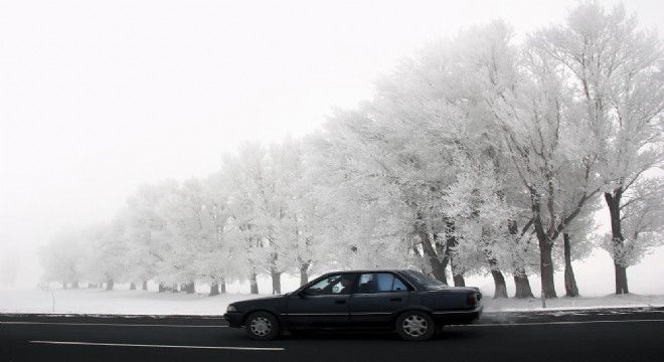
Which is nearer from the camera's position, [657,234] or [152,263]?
[657,234]

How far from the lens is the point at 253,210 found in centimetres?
4125

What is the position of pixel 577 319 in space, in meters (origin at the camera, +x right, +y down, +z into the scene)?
(6.17, 3.47, 12.86)

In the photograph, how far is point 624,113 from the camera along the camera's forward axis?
68.2ft

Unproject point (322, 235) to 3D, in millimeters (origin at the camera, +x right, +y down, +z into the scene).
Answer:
(-628, 3605, 33719)

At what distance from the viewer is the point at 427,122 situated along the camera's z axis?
23.4 metres

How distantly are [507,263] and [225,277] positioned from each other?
2665cm

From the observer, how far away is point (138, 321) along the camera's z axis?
55.5 ft

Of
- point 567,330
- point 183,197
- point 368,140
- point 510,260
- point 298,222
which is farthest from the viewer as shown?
point 183,197

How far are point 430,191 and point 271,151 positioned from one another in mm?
20324

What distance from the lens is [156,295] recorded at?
5278 cm

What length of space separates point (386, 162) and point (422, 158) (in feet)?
5.93

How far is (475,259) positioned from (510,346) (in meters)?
16.0

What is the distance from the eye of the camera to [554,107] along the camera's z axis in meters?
21.5

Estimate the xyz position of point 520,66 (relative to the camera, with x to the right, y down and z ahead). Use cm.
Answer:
(891, -540, 2423)

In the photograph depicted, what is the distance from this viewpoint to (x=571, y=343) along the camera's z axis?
30.0 ft

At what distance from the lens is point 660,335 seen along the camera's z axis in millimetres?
9516

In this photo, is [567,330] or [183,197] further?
[183,197]

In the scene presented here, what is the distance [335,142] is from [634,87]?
46.9ft

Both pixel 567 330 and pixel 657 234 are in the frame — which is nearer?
pixel 567 330

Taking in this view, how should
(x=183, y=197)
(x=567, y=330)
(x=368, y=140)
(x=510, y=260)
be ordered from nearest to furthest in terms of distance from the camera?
(x=567, y=330) → (x=510, y=260) → (x=368, y=140) → (x=183, y=197)

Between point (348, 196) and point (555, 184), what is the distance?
9.69 metres

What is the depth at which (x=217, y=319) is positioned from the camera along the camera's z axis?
16.9m
